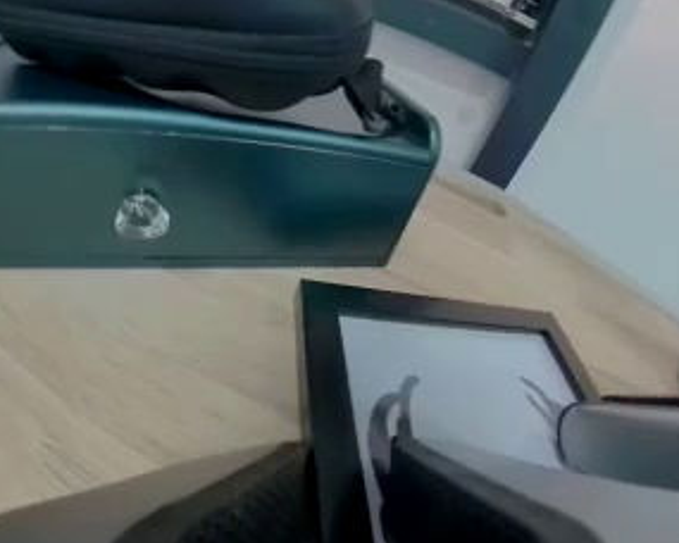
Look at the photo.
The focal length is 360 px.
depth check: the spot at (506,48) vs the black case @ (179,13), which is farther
It's the spot at (506,48).
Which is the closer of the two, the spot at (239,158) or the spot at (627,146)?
That's the spot at (239,158).
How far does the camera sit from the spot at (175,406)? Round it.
I'd say 4 inches.
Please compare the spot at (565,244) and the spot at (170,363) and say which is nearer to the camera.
Closer: the spot at (170,363)
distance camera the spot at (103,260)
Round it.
5 inches from the camera.
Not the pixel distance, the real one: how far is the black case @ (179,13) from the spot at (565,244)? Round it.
Just about 14 inches.
